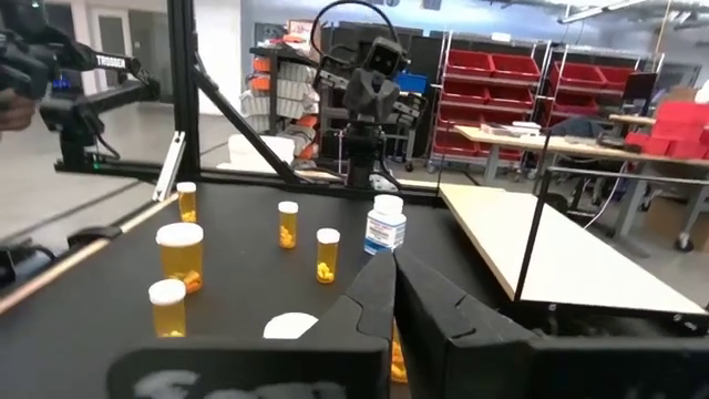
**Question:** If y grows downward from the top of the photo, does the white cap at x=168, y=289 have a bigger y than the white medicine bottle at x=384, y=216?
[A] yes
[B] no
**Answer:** A

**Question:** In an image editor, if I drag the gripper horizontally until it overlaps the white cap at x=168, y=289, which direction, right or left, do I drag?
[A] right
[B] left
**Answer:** B

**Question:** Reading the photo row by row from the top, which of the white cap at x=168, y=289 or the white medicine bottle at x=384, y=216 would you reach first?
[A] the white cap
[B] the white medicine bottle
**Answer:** B

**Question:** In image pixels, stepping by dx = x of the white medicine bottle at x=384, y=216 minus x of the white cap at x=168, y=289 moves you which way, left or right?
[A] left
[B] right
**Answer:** B

